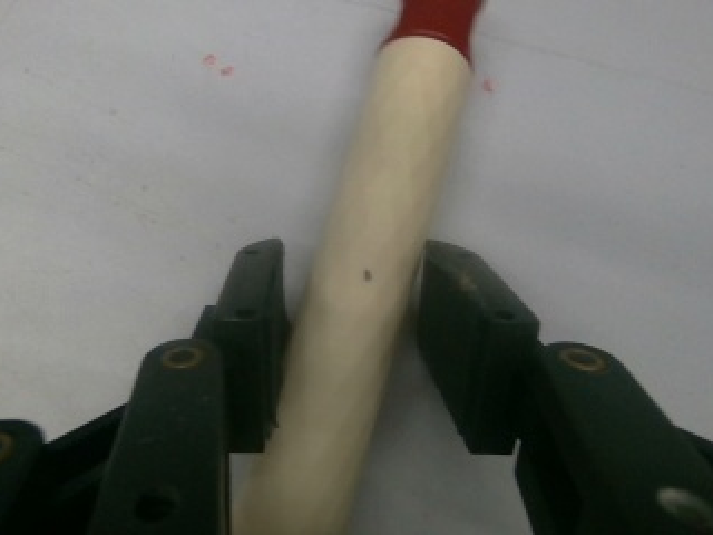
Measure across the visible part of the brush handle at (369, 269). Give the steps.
True span ≈ 1.9 cm
Edges: (316, 254), (413, 282)
Apparent span = √((413 - 316)² + (282 - 254)²) = 101 px
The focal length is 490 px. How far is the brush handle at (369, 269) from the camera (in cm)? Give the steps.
Distance from the camera = focal length · true span / apparent span = 490 · 1.9 / 101 = 9.2 cm
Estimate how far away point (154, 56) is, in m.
0.14
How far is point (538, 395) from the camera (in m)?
0.07
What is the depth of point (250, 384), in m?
0.07
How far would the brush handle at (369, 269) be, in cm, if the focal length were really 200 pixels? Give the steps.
Distance from the camera = focal length · true span / apparent span = 200 · 1.9 / 101 = 3.8 cm
